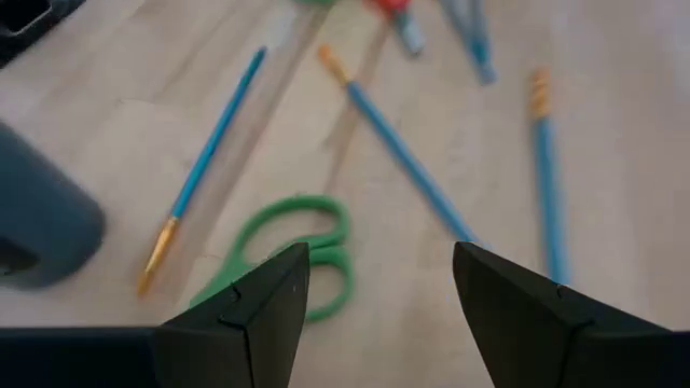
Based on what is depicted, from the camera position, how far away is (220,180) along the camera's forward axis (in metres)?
0.176

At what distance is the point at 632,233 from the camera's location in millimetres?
161

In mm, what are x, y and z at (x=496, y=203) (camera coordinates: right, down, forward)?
(73, 4, 170)

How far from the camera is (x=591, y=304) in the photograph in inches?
2.55

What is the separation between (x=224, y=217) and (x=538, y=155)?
0.165 meters

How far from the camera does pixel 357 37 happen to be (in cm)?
24.1

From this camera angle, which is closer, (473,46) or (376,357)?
(376,357)

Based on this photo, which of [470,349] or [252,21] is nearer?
[470,349]

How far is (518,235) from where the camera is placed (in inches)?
6.31

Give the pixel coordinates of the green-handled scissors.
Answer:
[327,257]

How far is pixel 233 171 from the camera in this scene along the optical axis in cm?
17.9

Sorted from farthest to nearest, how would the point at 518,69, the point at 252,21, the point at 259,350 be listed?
the point at 252,21 → the point at 518,69 → the point at 259,350

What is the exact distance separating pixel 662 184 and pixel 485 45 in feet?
0.430

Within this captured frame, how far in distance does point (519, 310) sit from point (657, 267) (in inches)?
5.10

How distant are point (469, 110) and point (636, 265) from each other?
0.364 ft

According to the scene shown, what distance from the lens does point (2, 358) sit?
1.37 inches

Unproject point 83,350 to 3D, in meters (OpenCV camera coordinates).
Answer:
(-0.027, 0.016, 0.035)

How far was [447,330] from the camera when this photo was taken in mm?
138
